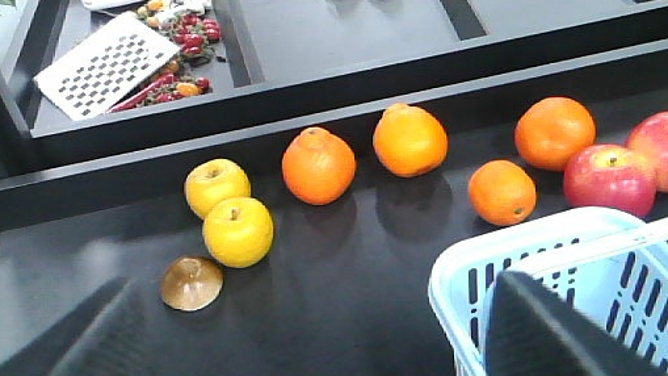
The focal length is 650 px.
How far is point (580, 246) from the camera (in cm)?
44.5
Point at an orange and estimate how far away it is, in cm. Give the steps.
Pixel: (557, 129)
Edge pixels: (524, 158), (582, 105)
Size in pixels = √((582 - 524)² + (158 - 105)²) = 79 px
Physical size ≈ 9.1 cm
Depth = focal length × physical size / size in pixels = 650 × 9.1 / 79 = 74.9 cm
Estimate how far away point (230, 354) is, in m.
0.669
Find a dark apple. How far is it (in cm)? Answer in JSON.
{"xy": [605, 175], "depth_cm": 69.2}
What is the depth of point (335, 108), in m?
0.962
